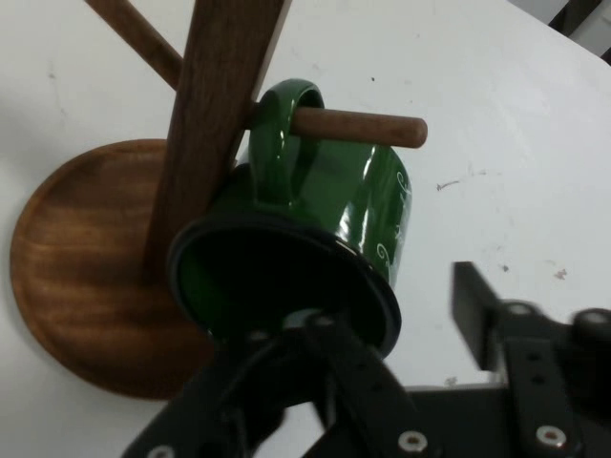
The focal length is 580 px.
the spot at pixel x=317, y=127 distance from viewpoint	19.9 cm
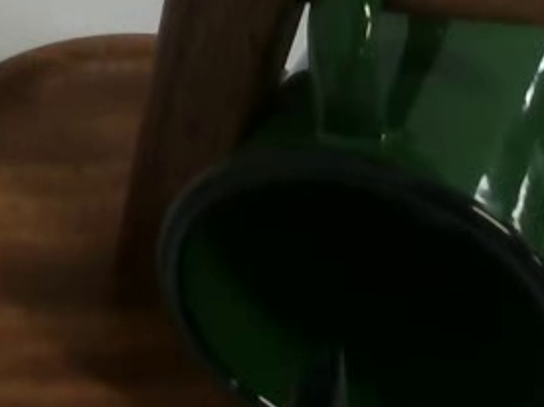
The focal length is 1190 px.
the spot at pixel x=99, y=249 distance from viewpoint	33.6 cm
